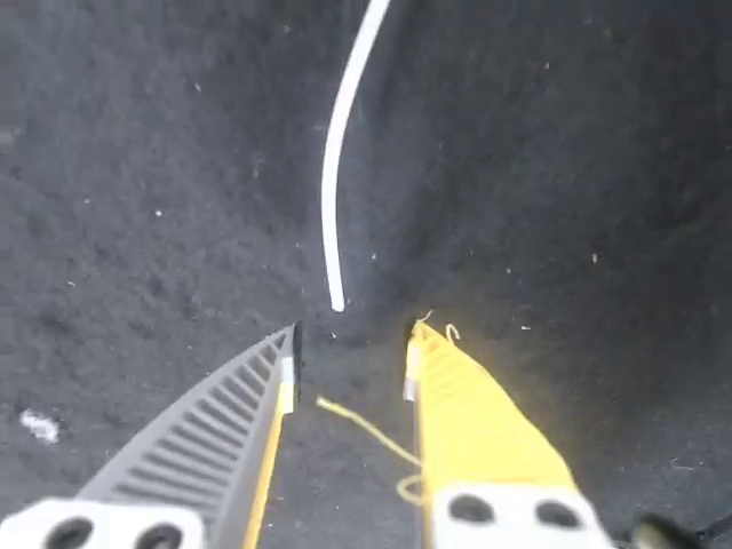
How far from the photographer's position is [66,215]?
0.14 m

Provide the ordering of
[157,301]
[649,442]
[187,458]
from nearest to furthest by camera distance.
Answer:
[187,458] < [157,301] < [649,442]

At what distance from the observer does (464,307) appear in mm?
155

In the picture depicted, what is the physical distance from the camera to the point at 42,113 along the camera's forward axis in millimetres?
126

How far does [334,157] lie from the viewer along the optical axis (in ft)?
0.44

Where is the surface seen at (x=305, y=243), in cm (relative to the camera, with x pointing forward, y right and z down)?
(14.3, -1.3, -0.7)

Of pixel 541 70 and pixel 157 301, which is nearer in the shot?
pixel 541 70

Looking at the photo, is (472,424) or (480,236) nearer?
(472,424)

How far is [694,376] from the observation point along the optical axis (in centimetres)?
17.0

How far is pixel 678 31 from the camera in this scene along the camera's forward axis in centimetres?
12.2

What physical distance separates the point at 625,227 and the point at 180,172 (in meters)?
0.12

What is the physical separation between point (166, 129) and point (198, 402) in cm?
6.9

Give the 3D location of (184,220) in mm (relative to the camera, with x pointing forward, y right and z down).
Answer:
(139, -45, -12)

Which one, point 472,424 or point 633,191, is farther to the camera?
point 633,191

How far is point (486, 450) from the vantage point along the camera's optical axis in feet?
0.29

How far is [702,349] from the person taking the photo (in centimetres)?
16.5

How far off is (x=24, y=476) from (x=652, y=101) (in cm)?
22.5

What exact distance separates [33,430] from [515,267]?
16.2 centimetres

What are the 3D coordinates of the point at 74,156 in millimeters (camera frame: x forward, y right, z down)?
(131, -69, -28)

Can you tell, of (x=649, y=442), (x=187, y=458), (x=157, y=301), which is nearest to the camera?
(x=187, y=458)

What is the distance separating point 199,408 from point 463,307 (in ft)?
0.28

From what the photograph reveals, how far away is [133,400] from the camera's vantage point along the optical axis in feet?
0.55

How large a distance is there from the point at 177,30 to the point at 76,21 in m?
0.02
